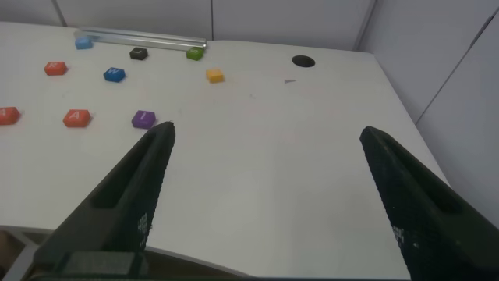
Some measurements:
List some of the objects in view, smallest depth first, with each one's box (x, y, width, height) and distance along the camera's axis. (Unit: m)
1. red letter block: [63, 109, 27, 18], 0.418 m
2. purple letter block: [132, 110, 24, 19], 0.427 m
3. light blue block: [104, 67, 22, 15], 0.511 m
4. red letter block: [44, 62, 23, 14], 0.513 m
5. yellow block: [207, 69, 18, 15], 0.532 m
6. black letter block: [129, 48, 19, 12], 0.573 m
7. green block: [186, 47, 17, 14], 0.589 m
8. light blue block: [75, 37, 18, 13], 0.593 m
9. silver metal rail: [74, 27, 133, 24], 0.618 m

